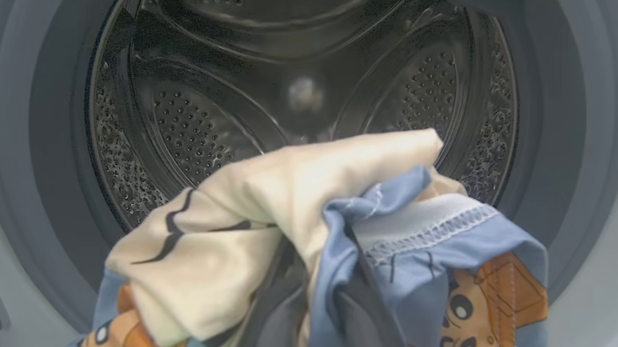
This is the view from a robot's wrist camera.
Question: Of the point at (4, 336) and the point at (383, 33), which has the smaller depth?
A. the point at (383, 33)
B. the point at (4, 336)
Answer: B.

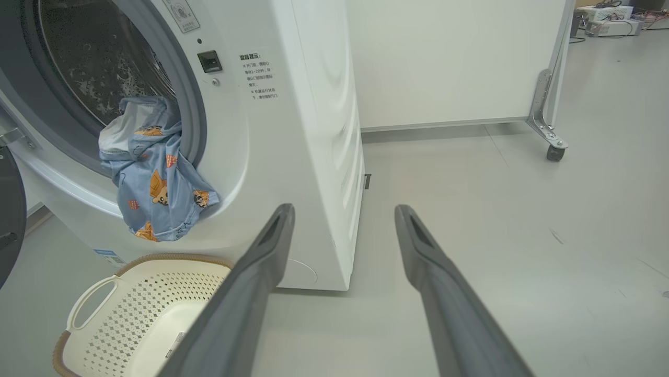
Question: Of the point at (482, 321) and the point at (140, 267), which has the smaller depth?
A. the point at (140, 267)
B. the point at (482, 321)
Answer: B.

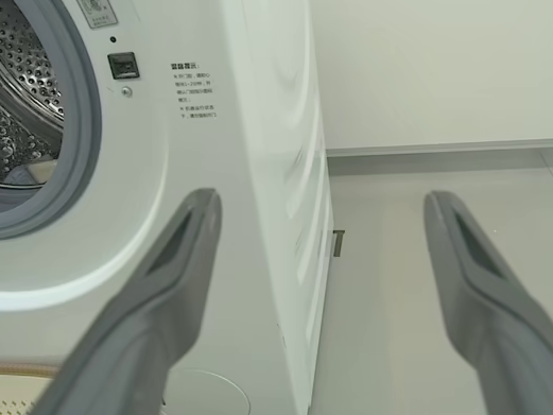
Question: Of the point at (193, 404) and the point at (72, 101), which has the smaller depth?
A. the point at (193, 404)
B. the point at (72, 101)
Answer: B.

